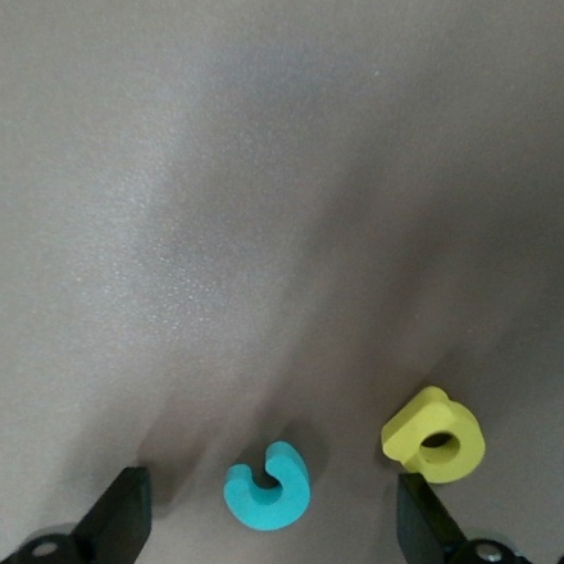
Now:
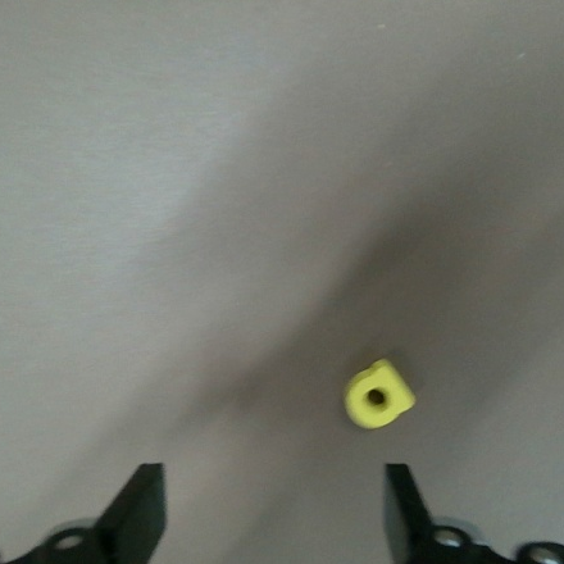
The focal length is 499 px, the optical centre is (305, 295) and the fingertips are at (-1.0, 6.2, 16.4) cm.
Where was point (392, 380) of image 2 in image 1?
[454, 418]
